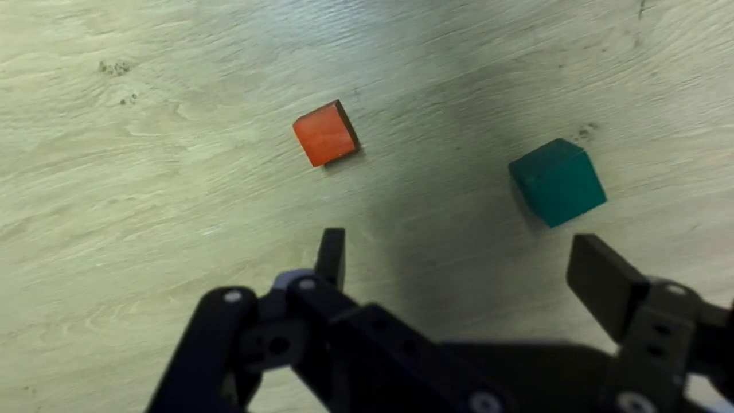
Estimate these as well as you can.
From where this photo was taken, how far away is the orange cube seen at x=322, y=128?
(A) 16 centimeters
(B) 7 centimeters
(C) 33 centimeters
(D) 3 centimeters
(C)
Can the hand, opened 10 centimeters, get around the orange cube seen at x=322, y=128?
(A) Yes
(B) No
(A)
